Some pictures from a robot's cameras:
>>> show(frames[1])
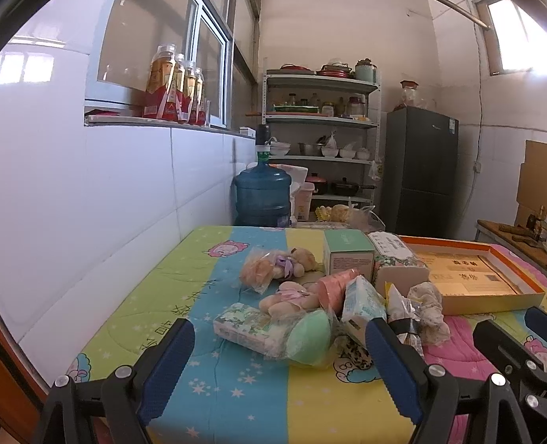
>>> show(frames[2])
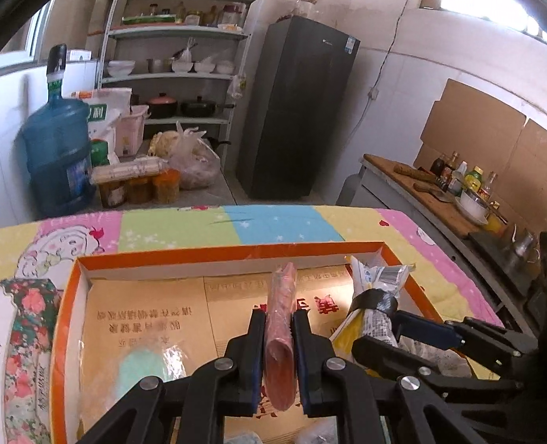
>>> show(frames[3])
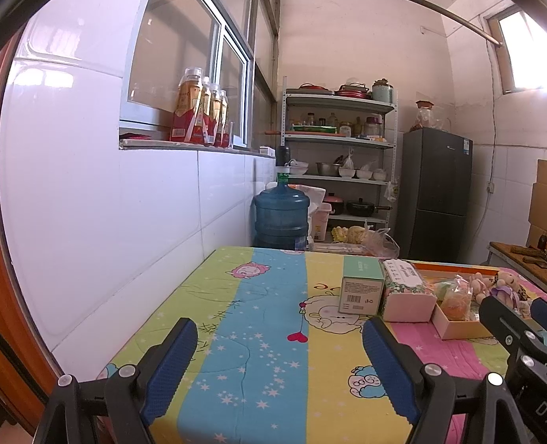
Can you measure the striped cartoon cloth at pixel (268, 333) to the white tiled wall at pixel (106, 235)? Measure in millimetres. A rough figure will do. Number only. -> 256
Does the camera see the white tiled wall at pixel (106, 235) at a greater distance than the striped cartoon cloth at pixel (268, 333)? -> no
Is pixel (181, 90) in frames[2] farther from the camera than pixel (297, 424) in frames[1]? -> yes
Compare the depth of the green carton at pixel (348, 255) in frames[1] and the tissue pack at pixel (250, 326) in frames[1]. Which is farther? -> green carton
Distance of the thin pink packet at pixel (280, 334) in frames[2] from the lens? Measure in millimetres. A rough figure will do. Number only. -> 91
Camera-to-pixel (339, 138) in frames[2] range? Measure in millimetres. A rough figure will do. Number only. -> 1936
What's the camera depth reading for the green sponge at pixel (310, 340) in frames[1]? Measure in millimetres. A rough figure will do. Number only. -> 201
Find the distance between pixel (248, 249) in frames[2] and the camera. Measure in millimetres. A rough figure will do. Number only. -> 198
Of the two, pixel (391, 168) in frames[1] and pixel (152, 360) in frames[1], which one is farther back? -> pixel (391, 168) in frames[1]
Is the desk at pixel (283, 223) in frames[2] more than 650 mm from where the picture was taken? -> no
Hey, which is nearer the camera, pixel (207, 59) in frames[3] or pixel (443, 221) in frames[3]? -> pixel (207, 59) in frames[3]
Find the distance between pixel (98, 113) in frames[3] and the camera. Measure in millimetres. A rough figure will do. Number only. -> 218
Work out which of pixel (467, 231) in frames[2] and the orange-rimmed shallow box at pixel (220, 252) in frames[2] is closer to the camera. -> orange-rimmed shallow box at pixel (220, 252) in frames[2]
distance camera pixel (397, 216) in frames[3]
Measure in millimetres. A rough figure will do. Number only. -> 2202
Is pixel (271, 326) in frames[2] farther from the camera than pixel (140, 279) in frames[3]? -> no
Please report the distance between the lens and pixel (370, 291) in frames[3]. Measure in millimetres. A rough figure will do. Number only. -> 332
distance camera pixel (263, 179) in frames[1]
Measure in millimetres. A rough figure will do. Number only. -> 1075
